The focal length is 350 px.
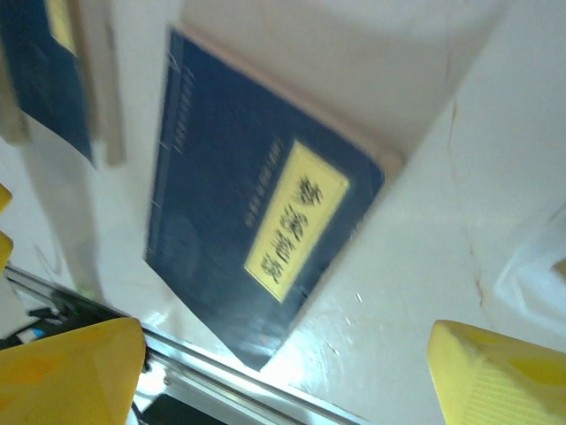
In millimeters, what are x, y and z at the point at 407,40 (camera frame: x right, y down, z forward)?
(44, -60, 121)

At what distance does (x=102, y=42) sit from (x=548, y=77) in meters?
0.219

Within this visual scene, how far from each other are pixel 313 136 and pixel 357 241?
56 mm

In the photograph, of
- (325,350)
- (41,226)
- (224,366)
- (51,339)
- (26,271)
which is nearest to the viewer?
(51,339)

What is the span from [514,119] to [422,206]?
0.148 feet

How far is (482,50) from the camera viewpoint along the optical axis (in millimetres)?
110

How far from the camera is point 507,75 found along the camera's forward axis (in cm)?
10.9

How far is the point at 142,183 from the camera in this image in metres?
0.252

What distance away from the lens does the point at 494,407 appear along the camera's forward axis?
0.066 m

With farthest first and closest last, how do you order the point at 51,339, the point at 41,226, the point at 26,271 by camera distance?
the point at 26,271, the point at 41,226, the point at 51,339

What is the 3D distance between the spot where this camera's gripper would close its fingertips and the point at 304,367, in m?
0.158

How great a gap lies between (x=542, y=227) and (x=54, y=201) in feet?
1.337

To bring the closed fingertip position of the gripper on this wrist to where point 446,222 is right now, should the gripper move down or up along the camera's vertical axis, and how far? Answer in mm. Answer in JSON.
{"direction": "up", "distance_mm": 30}

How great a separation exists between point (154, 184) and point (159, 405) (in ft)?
0.923

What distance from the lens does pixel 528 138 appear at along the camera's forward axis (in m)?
0.113

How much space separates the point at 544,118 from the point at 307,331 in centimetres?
16.5

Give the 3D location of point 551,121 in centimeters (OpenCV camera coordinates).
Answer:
(8.5, -2.8, 10.8)

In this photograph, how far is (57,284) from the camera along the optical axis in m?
0.479

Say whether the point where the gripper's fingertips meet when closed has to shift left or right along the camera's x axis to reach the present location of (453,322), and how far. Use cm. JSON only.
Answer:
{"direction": "right", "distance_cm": 4.2}

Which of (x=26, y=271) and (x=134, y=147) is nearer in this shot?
(x=134, y=147)

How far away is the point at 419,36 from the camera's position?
118mm

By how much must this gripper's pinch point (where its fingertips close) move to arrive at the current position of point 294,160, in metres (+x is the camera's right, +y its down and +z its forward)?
(0.004, -0.057, 0.062)

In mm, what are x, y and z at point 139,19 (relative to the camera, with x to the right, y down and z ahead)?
(-77, -104, 186)

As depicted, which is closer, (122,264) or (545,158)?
(545,158)

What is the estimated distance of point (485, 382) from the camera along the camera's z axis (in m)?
0.069

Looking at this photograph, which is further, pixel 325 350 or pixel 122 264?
pixel 122 264

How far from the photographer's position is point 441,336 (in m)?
0.087
